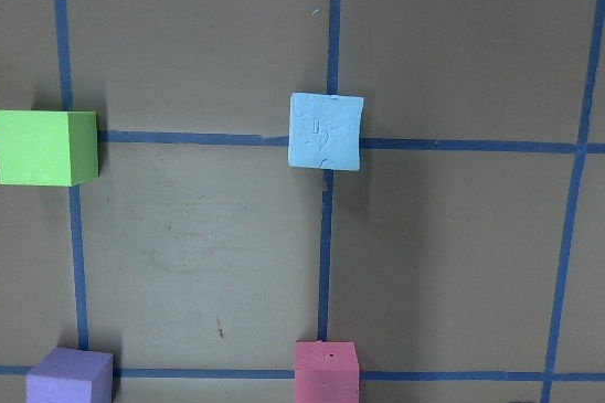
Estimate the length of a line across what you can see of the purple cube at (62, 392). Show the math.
True size: about 7.9 cm
Edge pixels: (26, 389), (111, 398)
Size in the image = sqrt((111 - 26)^2 + (398 - 389)^2) = 85 px
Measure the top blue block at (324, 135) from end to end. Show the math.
True size: about 5.9 cm
Edge pixels: (323, 167), (327, 95)
Size in the image = sqrt((327 - 323)^2 + (167 - 95)^2) = 72 px
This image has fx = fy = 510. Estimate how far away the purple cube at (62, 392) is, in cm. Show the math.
Depth = focal length * true size / size in the image = 510 * 7.9 / 85 = 47.4 cm
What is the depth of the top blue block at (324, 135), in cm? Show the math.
Depth = focal length * true size / size in the image = 510 * 5.9 / 72 = 41.8 cm
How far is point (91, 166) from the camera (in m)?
0.462
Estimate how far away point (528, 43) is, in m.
0.467
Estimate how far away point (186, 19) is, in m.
0.454
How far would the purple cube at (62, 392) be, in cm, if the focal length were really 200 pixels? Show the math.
Depth = focal length * true size / size in the image = 200 * 7.9 / 85 = 18.6 cm
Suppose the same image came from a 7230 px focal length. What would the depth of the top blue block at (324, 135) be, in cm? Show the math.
Depth = focal length * true size / size in the image = 7230 * 5.9 / 72 = 592.5 cm
